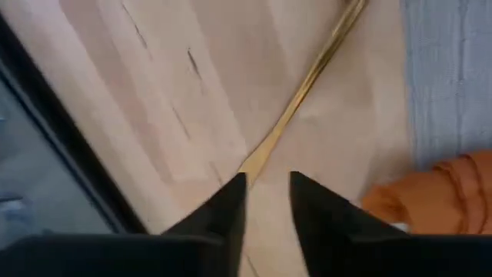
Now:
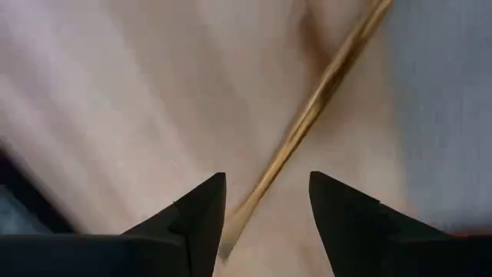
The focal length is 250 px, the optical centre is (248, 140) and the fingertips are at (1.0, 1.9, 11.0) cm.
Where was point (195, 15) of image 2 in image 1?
out of view
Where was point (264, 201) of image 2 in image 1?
[287, 130]
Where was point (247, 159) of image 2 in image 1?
[275, 92]
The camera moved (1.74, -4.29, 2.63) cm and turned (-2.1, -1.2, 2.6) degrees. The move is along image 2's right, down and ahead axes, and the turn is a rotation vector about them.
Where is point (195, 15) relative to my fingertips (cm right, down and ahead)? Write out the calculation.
Match in image 1: out of view, so can't triangulate
Depth ≈ 10.1 cm
Right of the camera = (x − centre x) × depth / focal length = (195 − 248) × 10.1 / 250 = -2.1 cm
Down from the camera = (y − centre y) × depth / focal length = (15 − 140) × 10.1 / 250 = -5.0 cm
From the fingertips = (right, down, depth) − fingertips = (-2.1, -5.0, 10.1) − (1.0, 1.9, 11.0) = (-3.1, -6.9, -0.9) cm
Between the fingers? no
